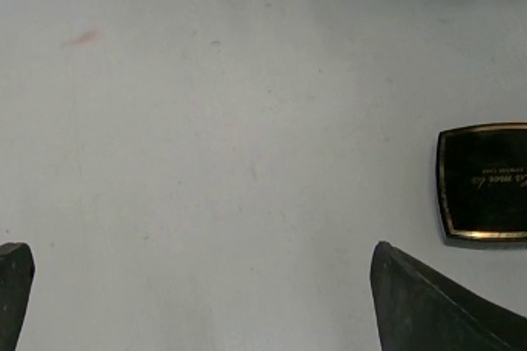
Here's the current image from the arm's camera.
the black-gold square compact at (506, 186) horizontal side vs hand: Right.
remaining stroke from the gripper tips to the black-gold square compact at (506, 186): 12 cm.
